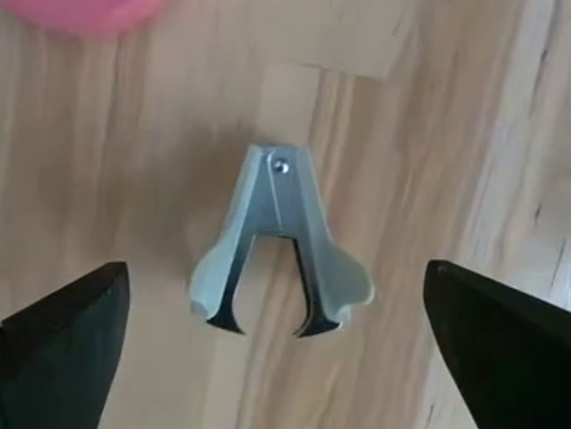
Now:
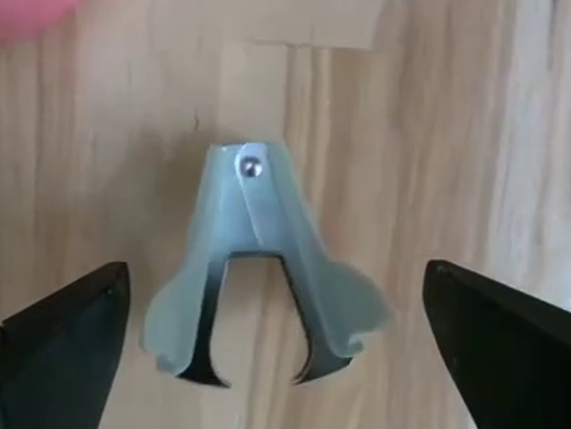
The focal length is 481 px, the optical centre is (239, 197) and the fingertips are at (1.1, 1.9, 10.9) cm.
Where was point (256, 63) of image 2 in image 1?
[292, 80]
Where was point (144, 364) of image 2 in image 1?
[183, 307]
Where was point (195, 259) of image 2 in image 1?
[231, 233]
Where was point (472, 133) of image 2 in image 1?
[460, 158]
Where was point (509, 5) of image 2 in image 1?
[505, 58]
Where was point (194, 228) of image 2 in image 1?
[232, 209]
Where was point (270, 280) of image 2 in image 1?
[281, 255]
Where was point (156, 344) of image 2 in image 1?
[197, 293]
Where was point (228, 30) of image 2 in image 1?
[273, 49]
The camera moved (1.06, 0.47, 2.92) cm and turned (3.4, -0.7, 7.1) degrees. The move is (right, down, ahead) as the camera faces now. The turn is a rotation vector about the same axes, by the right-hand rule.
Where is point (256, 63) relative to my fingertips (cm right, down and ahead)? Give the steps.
Match in image 1: (292, 80)
Lens distortion: small
Corrected for the turn = (292, 80) rotated by (-3.4, 0.7, -7.1) degrees = (284, 104)
Parallax in y = 104 - 63 = 41 px
Pixels from centre = 104 - 197 = -93 px
Depth = (focal length · move down - pixels from centre · move ahead) / parallax = (481 · 0.47 - (-93) · 2.92) / 41 = (226.07 - (-271.56)) / 41 = 497.63 / 41 = 12.1 cm
Right of the camera = (x - centre x) · depth / focal length = (256 - 239) · 12.1 / 481 = 0.4 cm
Down from the camera = (y - centre y) · depth / focal length = (63 - 197) · 12.1 / 481 = -3.4 cm
From the fingertips = (right, down, depth) - fingertips = (0.4, -3.4, 12.1) - (1.1, 1.9, 10.9) = (-0.7, -5.3, 1.2) cm
Between the fingers? no
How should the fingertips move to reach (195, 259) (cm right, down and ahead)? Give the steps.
Match in image 1: (231, 233)
Lens distortion: small
Corrected for the turn = (231, 233) rotated by (-3.4, 0.7, -7.1) degrees = (243, 262)
Parallax in x = 243 - 195 = 48 px
Pixels from centre = 243 - 239 = 4 px
Depth = (focal length · move right - pixels from centre · move ahead) / parallax = (481 · 1.06 - 4 · 2.92) / 48 = (509.86 - 11.68) / 48 = 498.18 / 48 = 10.4 cm
Right of the camera = (x - centre x) · depth / focal length = (195 - 239) · 10.4 / 481 = -1.0 cm
Down from the camera = (y - centre y) · depth / focal length = (259 - 197) · 10.4 / 481 = 1.3 cm
From the fingertips = (right, down, depth) - fingertips = (-1.0, 1.3, 10.4) - (1.1, 1.9, 10.9) = (-2.1, -0.6, -0.5) cm
Between the fingers? maybe
